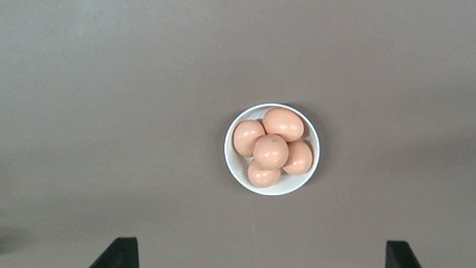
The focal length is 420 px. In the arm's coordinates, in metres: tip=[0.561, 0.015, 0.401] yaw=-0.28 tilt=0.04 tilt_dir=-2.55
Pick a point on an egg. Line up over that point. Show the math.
Egg: pixel (270, 151)
Going straight down, the gripper lands at: (290, 97)
Error right in the image ≈ -0.022 m
Error up in the image ≈ -0.056 m
Image right, in the arm's axes = (cos(yaw), sin(yaw)) = (cos(-0.28), sin(-0.28)) = (0.961, -0.276)
Image up, in the arm's axes = (-sin(yaw), cos(yaw)) = (0.276, 0.961)
Move = error right * image right + error up * image up = -0.022 * (0.961, -0.276) + (-0.056) * (0.276, 0.961) = (-0.037, -0.048) m
Goal = tip + move = (0.561, 0.015) + (-0.037, -0.048) = (0.524, -0.033) m
Length of the move = sqrt((-0.037)^2 + (-0.048)^2) = 0.061 m
Lined up before the move (within 0.02 m)? 0.061 >= 0.02, so no
